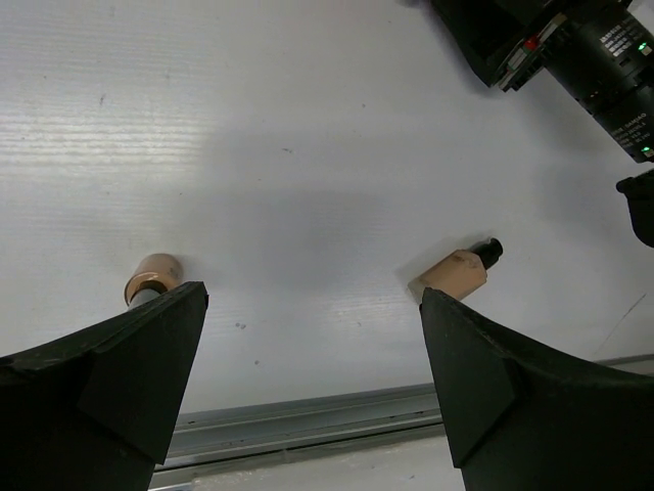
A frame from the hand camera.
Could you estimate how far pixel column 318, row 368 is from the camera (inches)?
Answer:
about 15.5 in
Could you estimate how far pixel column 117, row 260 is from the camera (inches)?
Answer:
about 12.7 in
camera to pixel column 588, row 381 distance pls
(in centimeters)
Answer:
about 6.2 cm
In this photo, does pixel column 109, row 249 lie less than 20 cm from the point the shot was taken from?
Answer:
no
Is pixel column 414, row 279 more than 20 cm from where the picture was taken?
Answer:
yes
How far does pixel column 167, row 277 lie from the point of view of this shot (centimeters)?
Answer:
about 28.8 cm
